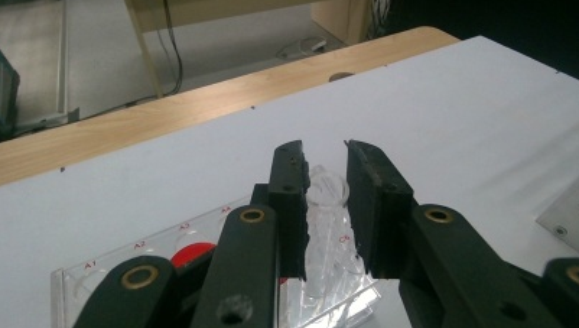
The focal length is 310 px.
From the lens, the spot at 233,71 is about 172.7 cm away.
The distance between the lens and the spot at 45,165 is 32.9 cm.
The spot at 568,45 appears at a camera distance of 79.1 cm.
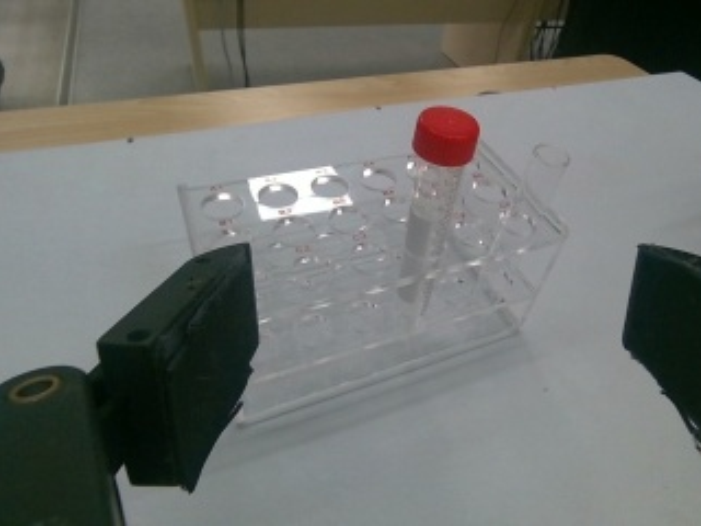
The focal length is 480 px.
From the lens, the spot at 178,299 is about 7.6 cm away.
The distance between the lens and the spot at 261,66 is 202.5 cm.
The spot at 101,169 appears at a camera distance of 33.5 cm.
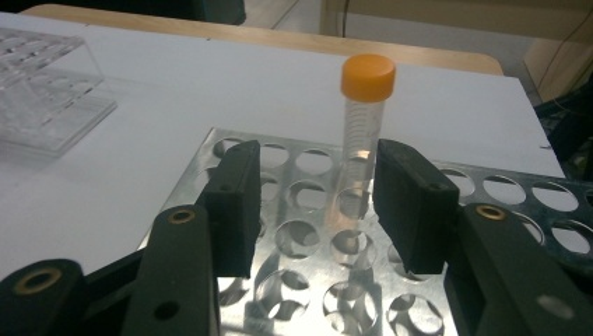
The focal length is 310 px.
From the lens, the spot at 543,195 is about 15.0 cm away.
The distance between the lens and the orange cap @ 368,77 is 11.3 cm.
The perforated metal rack @ 546,203 appears at a camera distance of 14.6 cm.
